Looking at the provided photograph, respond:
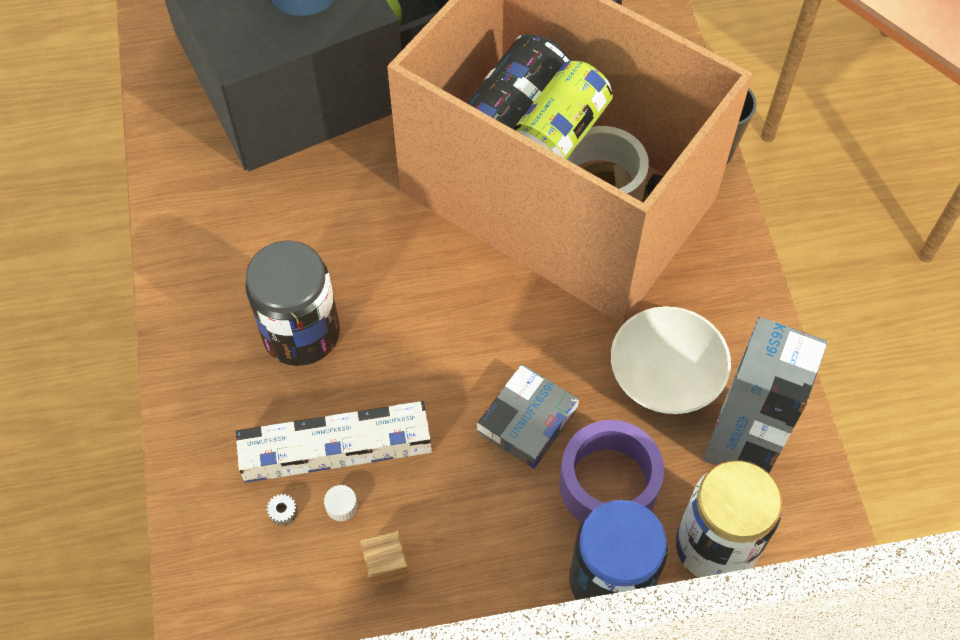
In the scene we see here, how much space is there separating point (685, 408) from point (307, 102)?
534mm

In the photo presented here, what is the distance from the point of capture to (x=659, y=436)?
1.294m

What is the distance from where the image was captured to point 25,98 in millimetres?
2514

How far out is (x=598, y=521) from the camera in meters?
1.125

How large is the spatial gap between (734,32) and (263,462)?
67.03 inches

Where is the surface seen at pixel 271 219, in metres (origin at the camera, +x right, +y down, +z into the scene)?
(-0.235, -0.114, 1.422)

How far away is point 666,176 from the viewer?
118.2cm

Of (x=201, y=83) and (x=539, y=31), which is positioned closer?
(x=539, y=31)

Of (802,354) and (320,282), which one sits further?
(320,282)

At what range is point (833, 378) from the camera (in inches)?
87.23

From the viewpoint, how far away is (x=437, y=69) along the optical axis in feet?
4.367

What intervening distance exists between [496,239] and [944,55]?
0.977 metres

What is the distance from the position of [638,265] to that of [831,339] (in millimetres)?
1102

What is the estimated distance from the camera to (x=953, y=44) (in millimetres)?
1982

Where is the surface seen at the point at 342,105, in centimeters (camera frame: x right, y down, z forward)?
(-15.7, -24.4, 143.4)

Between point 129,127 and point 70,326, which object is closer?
point 129,127

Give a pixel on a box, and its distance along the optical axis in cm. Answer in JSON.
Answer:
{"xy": [333, 441], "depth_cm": 125.3}

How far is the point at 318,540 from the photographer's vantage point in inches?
48.92
